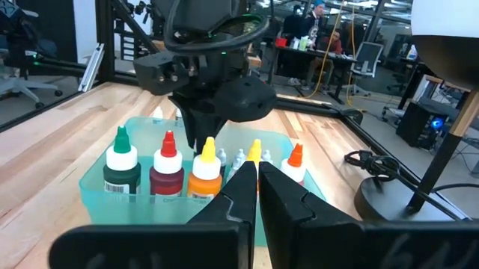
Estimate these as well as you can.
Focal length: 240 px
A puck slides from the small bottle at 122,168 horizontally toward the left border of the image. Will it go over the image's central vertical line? No
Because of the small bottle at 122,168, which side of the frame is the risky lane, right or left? Left
